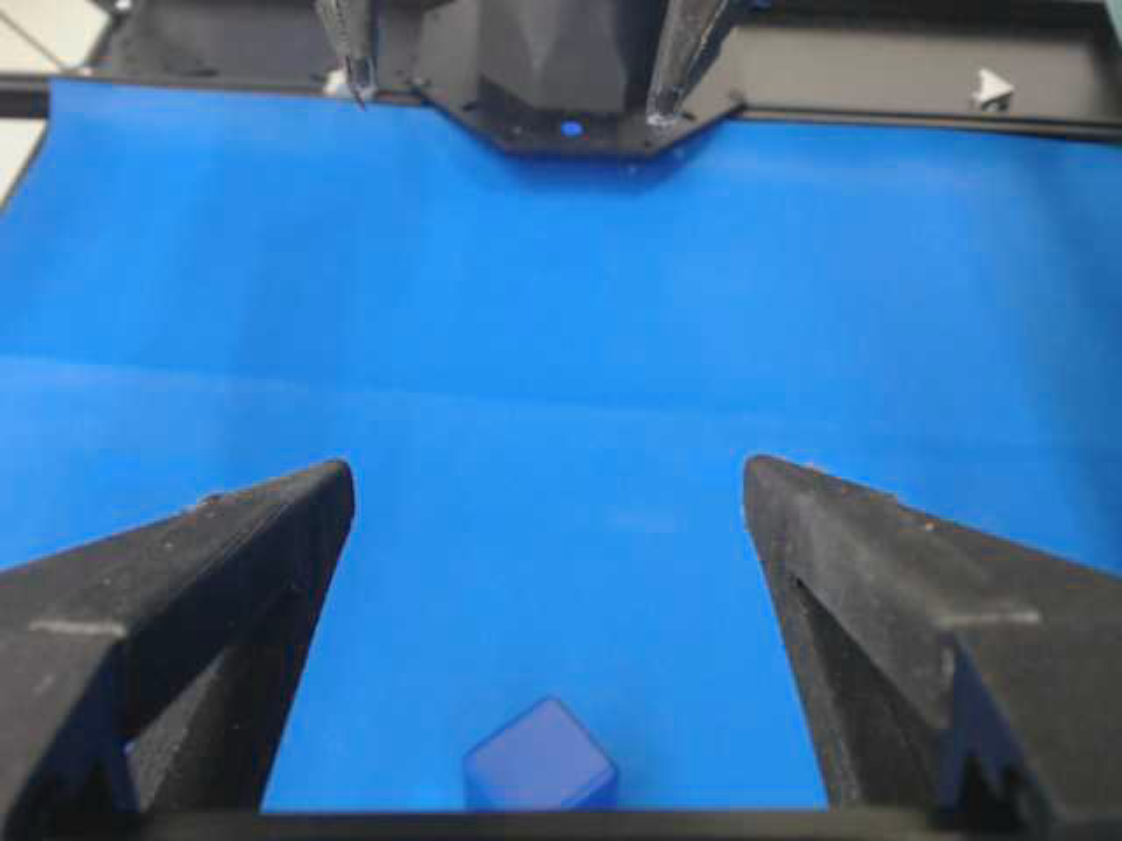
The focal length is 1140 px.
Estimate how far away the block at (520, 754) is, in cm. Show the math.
Real span ≈ 4.4 cm
Edges: (467, 754), (605, 754)
Apparent span = 605 − 467 = 138 px
Depth = focal length × real span ÷ apparent span = 1140 × 4.4 ÷ 138 = 36.3 cm
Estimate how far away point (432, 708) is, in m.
0.43
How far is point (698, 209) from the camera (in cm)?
63.4
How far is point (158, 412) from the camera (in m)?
0.52
